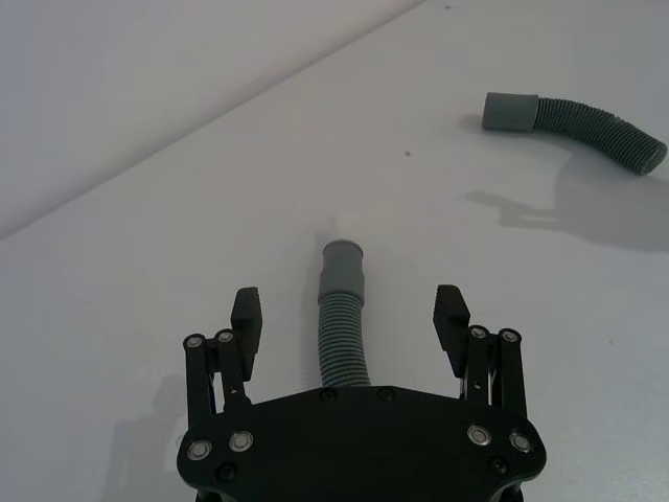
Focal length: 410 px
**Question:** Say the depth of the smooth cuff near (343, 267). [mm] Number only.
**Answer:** 236

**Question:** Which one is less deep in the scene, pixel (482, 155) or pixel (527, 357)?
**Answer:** pixel (527, 357)

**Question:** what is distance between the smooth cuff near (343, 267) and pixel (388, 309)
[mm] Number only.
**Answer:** 39

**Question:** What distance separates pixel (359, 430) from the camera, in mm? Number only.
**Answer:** 96

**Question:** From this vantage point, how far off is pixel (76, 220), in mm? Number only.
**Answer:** 319

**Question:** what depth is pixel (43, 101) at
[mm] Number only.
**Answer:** 289

